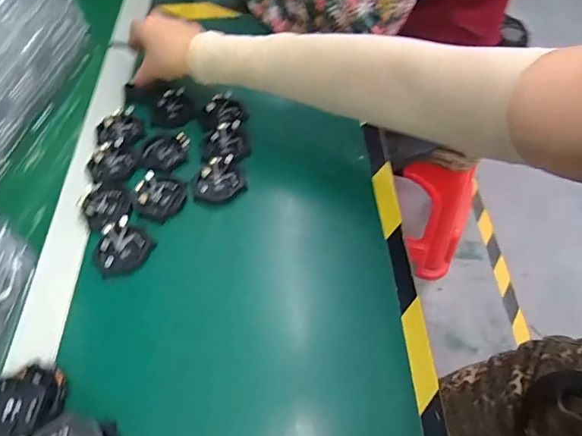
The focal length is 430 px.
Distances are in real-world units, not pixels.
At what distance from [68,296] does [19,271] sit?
0.05 m

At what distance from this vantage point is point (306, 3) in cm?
53.8

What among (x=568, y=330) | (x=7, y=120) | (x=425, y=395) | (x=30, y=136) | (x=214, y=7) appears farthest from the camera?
(x=568, y=330)

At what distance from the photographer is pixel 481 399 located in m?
0.48

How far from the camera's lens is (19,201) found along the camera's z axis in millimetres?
497

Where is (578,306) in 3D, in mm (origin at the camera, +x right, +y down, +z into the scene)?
(761, 235, 1153)

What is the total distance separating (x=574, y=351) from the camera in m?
0.48

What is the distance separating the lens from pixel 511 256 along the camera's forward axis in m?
1.27

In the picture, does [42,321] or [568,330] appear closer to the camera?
[42,321]

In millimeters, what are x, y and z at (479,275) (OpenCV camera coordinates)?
(549, 168, 1264)

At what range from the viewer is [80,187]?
0.44m

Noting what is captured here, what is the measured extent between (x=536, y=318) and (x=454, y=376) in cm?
78.0

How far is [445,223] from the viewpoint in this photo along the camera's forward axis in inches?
43.35

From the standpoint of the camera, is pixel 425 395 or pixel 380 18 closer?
pixel 425 395

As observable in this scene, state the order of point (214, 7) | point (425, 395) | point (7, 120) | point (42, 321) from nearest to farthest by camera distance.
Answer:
point (425, 395)
point (42, 321)
point (7, 120)
point (214, 7)

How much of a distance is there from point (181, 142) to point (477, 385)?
0.44 metres

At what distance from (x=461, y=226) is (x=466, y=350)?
31.9 cm

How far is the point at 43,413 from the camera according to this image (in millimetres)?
314

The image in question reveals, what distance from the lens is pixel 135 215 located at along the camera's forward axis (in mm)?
419

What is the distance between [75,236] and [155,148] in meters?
0.13

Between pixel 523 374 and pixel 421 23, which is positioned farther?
pixel 421 23

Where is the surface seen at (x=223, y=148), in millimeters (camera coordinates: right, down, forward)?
(-75, -77, 474)

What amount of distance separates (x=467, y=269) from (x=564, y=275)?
0.807ft
